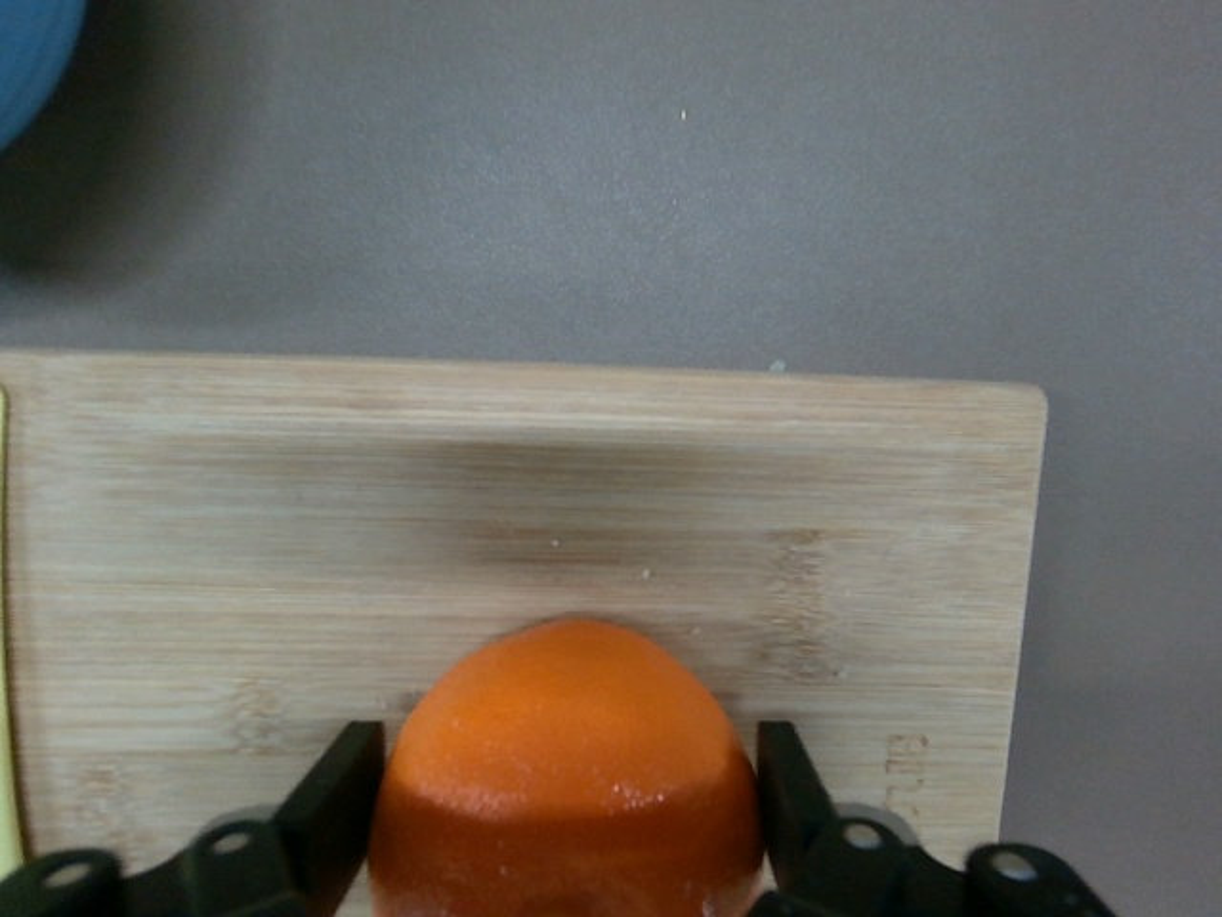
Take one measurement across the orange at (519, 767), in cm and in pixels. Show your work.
Real size ≈ 6.6 cm
Edges: (388, 767), (751, 767)
Apparent size = 751 - 388 = 363 px
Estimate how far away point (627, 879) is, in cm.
11.7
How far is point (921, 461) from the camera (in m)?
0.17
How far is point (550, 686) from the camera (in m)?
0.13
